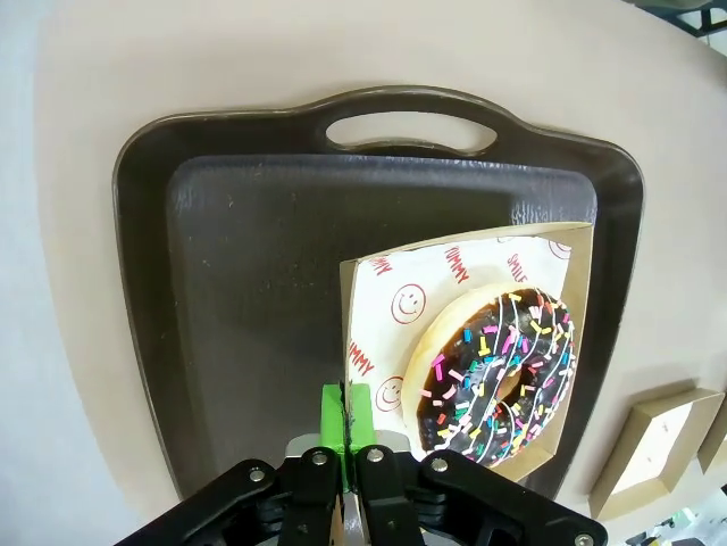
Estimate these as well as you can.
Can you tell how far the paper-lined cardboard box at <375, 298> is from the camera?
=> 14.7 cm.
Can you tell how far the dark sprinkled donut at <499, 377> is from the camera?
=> 16.1 cm.
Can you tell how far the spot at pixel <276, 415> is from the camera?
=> 24.5 cm.
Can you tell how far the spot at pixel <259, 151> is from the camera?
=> 19.2 cm.
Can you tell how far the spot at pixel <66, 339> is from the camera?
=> 21.2 cm.
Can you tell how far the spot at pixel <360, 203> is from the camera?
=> 21.0 cm.
